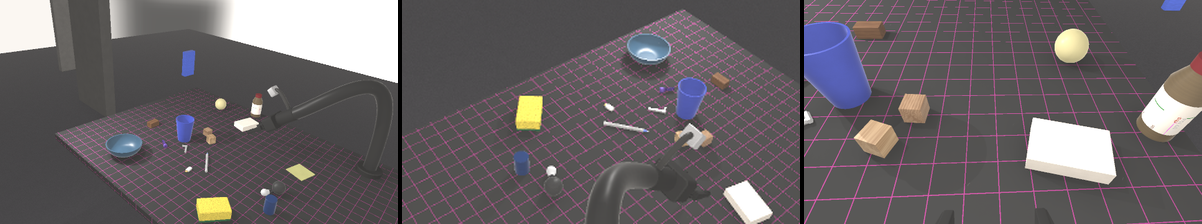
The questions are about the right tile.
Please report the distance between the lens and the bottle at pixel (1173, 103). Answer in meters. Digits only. 0.255
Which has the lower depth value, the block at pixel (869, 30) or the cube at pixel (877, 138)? cube
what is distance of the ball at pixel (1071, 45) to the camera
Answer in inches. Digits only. 14.3
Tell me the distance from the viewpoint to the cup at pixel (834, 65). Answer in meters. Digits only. 0.258
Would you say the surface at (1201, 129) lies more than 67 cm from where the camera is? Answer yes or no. yes
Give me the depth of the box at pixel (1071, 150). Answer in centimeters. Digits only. 25.4
